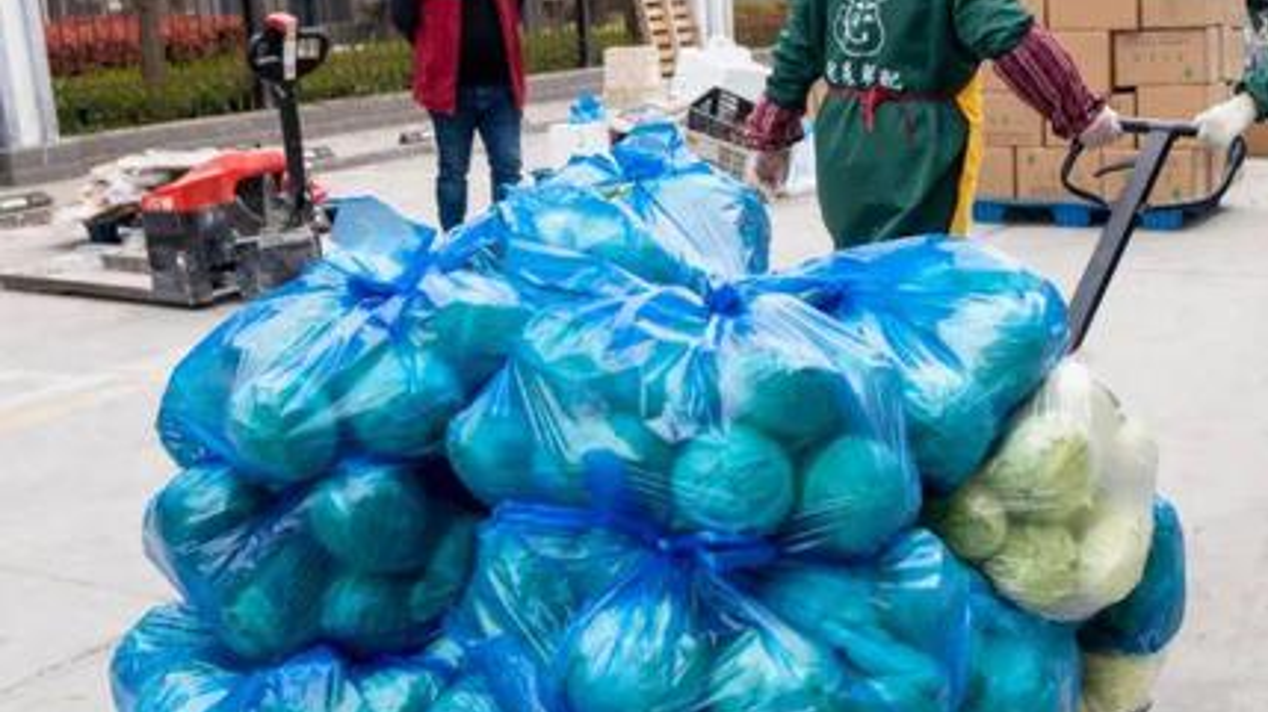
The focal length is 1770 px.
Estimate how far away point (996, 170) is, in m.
9.836
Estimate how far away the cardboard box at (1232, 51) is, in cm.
1035.2
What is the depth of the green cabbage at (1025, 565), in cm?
271.1
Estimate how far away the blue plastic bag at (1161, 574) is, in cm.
309.8
